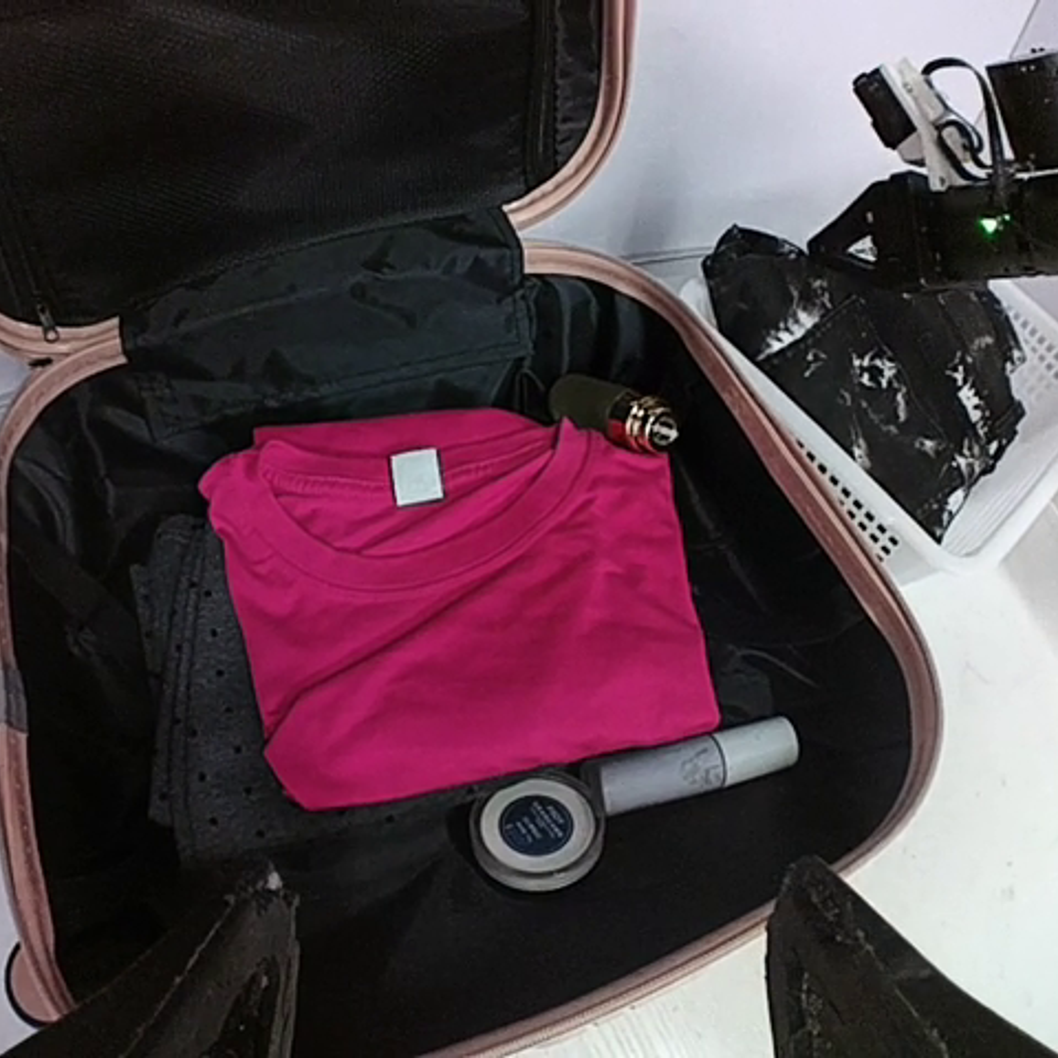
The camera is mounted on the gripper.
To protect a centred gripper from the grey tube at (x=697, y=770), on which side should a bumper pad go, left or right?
right
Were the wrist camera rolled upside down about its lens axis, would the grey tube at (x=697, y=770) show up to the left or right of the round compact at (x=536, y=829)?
left
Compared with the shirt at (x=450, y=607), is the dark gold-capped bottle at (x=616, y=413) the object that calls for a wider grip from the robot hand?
no
